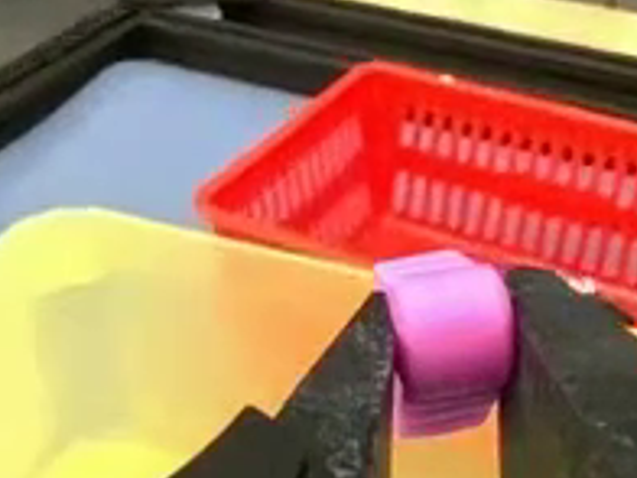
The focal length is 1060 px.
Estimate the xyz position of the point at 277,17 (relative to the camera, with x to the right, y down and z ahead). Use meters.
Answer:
(-0.020, -0.109, 0.513)

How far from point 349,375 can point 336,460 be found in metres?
0.014

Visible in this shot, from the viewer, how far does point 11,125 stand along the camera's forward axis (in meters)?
0.425

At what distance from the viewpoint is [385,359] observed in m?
0.085

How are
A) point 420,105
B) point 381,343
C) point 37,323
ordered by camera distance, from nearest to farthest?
1. point 381,343
2. point 37,323
3. point 420,105

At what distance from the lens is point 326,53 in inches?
18.58

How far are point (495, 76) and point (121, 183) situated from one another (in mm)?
180

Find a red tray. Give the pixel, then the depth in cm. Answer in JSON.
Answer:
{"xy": [524, 193], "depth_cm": 35.4}

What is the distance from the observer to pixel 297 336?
0.260 meters

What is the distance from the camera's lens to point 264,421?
7.2 cm

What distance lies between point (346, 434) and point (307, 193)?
0.872 ft

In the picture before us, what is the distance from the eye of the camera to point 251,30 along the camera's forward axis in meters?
0.487

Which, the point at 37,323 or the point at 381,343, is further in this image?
the point at 37,323

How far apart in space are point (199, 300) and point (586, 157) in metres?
0.147

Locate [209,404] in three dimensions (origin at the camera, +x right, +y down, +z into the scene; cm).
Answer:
(-2.9, 4.3, 28.1)

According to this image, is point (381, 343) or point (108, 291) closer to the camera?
point (381, 343)

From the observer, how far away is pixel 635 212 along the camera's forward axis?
1.108 feet

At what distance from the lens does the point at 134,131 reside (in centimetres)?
43.3

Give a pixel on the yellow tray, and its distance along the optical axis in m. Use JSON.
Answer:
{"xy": [69, 352], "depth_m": 0.276}
